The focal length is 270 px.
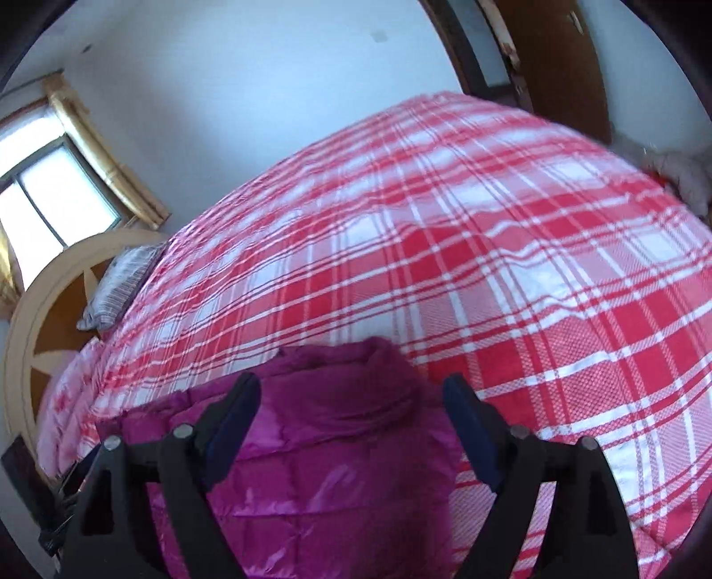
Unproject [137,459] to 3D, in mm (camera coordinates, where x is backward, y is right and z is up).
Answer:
(-55, -65, -48)

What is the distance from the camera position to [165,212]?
61.51 inches

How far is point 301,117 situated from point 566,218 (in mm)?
2055

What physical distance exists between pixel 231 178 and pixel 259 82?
85.2cm

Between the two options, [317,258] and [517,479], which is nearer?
[517,479]

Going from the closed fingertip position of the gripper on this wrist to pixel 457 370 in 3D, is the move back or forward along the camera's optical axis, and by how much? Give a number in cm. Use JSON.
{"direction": "forward", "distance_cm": 6.1}

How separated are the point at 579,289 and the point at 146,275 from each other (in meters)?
1.550

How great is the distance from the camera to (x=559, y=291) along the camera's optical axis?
17.4 centimetres

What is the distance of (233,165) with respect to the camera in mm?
1893

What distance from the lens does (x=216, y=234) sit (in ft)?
2.579

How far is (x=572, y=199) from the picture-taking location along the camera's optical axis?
8.63 inches

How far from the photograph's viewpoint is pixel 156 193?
5.693 ft

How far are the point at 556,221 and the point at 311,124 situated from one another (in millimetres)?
2033

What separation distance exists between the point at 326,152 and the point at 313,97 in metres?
1.272

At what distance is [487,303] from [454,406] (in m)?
0.146

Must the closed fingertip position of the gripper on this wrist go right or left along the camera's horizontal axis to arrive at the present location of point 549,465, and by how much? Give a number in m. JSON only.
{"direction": "right", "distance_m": 0.060}

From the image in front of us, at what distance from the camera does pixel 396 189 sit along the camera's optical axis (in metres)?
0.408

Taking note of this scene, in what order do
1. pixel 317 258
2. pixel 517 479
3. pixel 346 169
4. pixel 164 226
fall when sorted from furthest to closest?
pixel 164 226 > pixel 346 169 > pixel 317 258 > pixel 517 479

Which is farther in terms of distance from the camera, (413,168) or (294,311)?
(413,168)

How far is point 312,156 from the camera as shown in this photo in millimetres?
874

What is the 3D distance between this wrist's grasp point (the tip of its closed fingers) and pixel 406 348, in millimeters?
111

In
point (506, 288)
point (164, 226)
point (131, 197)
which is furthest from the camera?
point (164, 226)

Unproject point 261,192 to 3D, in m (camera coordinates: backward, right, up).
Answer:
(-0.864, -0.303, 0.392)

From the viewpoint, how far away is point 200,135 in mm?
1665

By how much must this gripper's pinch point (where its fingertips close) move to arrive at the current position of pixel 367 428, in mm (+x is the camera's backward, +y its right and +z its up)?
(-33, 11, -43)

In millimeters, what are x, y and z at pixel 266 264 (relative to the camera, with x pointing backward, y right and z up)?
(-443, -137, 67)
